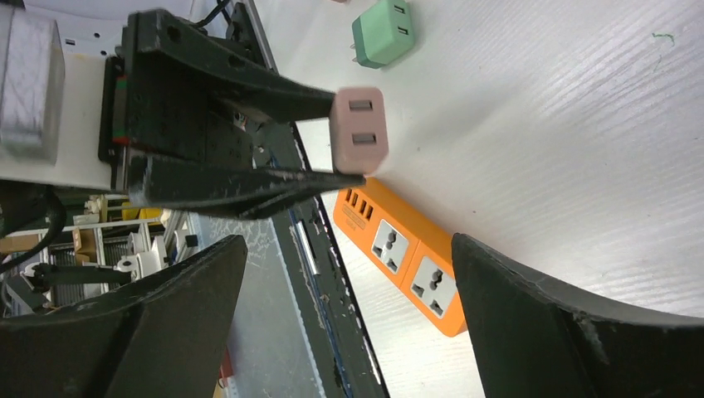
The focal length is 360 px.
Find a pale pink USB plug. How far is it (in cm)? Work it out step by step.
Pixel: (358, 116)
Edge pixels: (357, 88), (360, 173)
Span in the image = √((360 - 357)² + (173 - 88)²) = 85 px
Actual span ≈ 4.5 cm
Depth = focal length · actual span / span in the image = 360 · 4.5 / 85 = 19.1 cm
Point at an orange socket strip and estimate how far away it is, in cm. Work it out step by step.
Pixel: (404, 244)
Edge pixels: (386, 276), (438, 226)
Span in the image = √((438 - 386)² + (276 - 226)²) = 72 px
Actual span ≈ 5.7 cm
Depth = focal length · actual span / span in the image = 360 · 5.7 / 72 = 28.5 cm
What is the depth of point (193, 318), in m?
0.10
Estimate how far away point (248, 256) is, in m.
0.59
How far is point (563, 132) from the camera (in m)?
0.21
